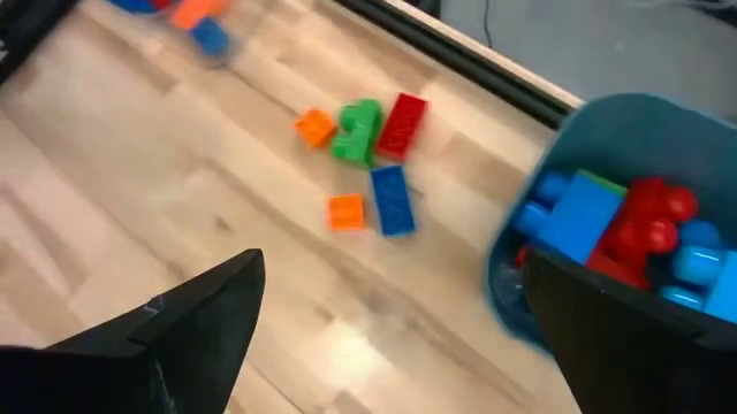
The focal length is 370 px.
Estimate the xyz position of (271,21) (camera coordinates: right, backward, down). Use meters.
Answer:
(-0.114, -0.442, -0.217)

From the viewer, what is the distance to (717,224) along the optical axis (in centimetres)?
29.4

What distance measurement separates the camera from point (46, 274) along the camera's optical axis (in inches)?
16.11

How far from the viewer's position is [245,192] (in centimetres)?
39.7

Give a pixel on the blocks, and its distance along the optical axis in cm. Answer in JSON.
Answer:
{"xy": [369, 150], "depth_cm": 36.1}

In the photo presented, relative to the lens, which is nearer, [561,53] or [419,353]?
[419,353]

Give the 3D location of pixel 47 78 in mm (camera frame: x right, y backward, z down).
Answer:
(-406, -470, -159)

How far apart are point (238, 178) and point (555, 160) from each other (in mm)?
307

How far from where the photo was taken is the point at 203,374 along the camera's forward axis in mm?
73

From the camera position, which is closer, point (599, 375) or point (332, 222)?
point (599, 375)

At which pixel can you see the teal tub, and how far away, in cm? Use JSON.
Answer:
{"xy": [645, 137], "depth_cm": 27.1}

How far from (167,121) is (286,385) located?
0.319 meters

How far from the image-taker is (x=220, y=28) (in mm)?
421

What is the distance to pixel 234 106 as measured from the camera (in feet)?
1.388

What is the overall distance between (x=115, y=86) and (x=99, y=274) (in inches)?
8.91

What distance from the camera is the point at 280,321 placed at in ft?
1.188

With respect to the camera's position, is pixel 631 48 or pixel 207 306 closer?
pixel 207 306

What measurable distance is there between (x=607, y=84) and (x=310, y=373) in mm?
1330

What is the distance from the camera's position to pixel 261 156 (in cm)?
40.4
